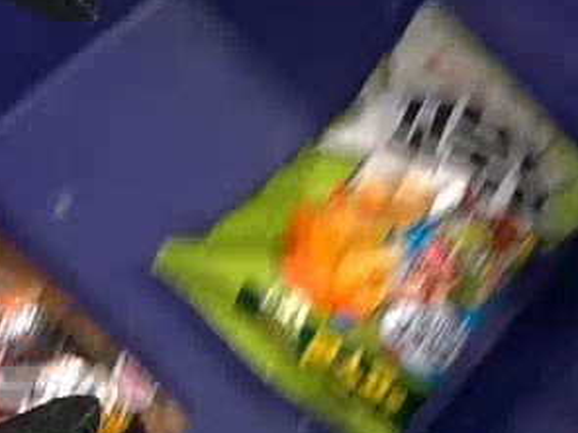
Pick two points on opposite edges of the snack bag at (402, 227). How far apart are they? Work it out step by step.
Actual span ~ 21.8 cm
Opposite edges: (259, 371), (530, 100)
Span in pixels = sqrt((530 - 259)**2 + (371 - 100)**2) = 383 px
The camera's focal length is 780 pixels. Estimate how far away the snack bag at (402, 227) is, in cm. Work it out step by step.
Distance from the camera = focal length * actual span / span in pixels = 780 * 21.8 / 383 = 44.4 cm
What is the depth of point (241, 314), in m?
0.402
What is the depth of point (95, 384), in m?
0.378
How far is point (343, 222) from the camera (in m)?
0.413
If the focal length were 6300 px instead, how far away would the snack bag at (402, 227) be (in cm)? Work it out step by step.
Distance from the camera = focal length * actual span / span in pixels = 6300 * 21.8 / 383 = 358.6 cm
